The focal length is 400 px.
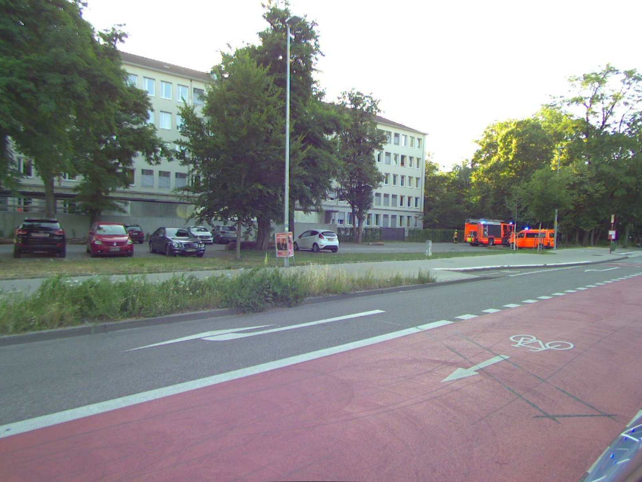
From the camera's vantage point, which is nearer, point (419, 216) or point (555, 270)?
point (555, 270)

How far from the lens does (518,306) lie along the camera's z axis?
28.4ft

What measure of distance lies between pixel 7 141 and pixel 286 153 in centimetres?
895

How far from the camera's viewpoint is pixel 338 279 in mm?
9812

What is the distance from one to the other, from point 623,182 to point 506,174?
706 inches

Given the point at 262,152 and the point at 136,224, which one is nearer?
the point at 262,152

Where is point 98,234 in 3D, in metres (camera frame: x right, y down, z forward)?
(-10.25, -0.29, 18.16)

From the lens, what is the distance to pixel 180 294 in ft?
25.4

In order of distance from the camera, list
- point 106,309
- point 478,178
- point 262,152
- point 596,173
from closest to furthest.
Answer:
point 106,309 → point 262,152 → point 596,173 → point 478,178

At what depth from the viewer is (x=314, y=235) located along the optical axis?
25792 millimetres

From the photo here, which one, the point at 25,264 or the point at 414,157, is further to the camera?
the point at 414,157

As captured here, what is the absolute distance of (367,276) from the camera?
1135cm

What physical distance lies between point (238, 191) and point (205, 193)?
4.40 ft

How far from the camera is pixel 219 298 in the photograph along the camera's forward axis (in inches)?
316

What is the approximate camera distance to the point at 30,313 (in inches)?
239

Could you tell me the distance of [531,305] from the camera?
8.80 metres

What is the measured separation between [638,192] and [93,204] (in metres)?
58.1

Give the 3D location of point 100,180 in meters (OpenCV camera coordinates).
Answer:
(-16.47, -4.33, 29.36)

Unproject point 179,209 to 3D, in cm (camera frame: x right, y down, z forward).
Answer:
(-1292, -273, 3624)

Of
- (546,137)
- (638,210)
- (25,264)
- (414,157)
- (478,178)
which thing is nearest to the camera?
(25,264)

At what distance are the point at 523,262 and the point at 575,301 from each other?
12.4 meters

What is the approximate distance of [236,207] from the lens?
635 inches

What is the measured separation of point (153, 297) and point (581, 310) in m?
8.45
